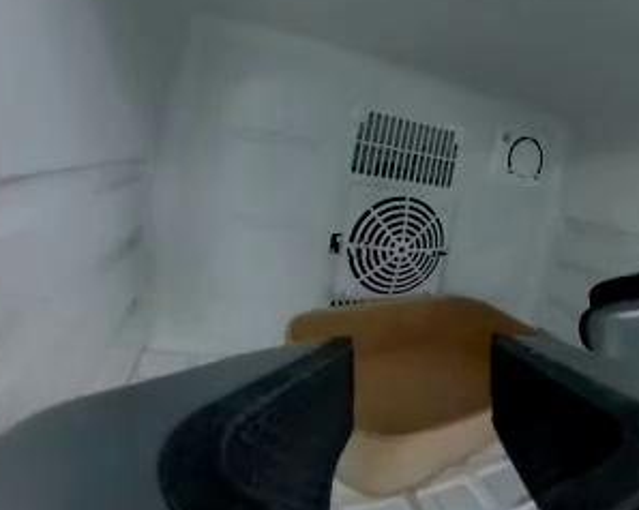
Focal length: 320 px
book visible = false
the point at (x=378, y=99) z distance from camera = 213 mm
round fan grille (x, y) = (x=397, y=249)
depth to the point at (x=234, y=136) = 210 mm
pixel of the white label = no white label in this image
